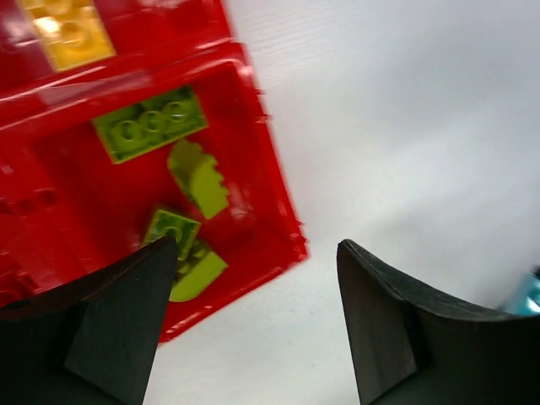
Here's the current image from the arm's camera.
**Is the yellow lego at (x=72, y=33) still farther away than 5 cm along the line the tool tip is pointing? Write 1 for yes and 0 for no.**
1

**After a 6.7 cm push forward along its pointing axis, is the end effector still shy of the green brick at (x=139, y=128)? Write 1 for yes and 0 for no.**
1

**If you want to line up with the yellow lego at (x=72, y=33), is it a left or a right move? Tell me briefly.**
left

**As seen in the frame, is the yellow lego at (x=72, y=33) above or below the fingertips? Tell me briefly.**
The yellow lego at (x=72, y=33) appears above the fingertips in the frame.

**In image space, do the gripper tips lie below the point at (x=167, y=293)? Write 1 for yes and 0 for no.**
0

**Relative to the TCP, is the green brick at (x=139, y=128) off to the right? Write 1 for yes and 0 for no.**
0

